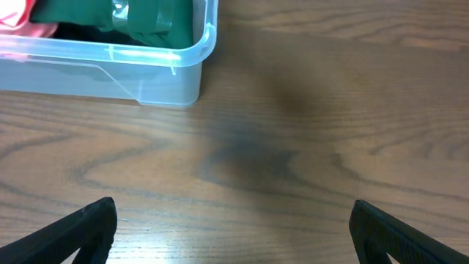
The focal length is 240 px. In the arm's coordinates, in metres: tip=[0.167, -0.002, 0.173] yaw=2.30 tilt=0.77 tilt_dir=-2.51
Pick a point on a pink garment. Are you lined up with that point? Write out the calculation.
Pink garment: pixel (17, 26)
Going straight down, the gripper lands at: (218, 215)
Offset right in the picture ≈ -0.158 m
Offset up in the picture ≈ 0.133 m
Picture right, in the arm's axes = (cos(yaw), sin(yaw)) = (cos(2.30), sin(2.30)) = (-0.666, 0.746)
Picture up, in the arm's axes = (-sin(yaw), cos(yaw)) = (-0.746, -0.666)
Move = offset right × picture right + offset up × picture up = -0.158 × (-0.666, 0.746) + 0.133 × (-0.746, -0.666) = (0.006, -0.206) m
Target = tip + move = (0.167, -0.002) + (0.006, -0.206) = (0.173, -0.208) m
Distance to move = √(0.006² + (-0.206)²) = 0.206 m
Lined up (within 0.02 m)? 0.206 ≥ 0.02, so no
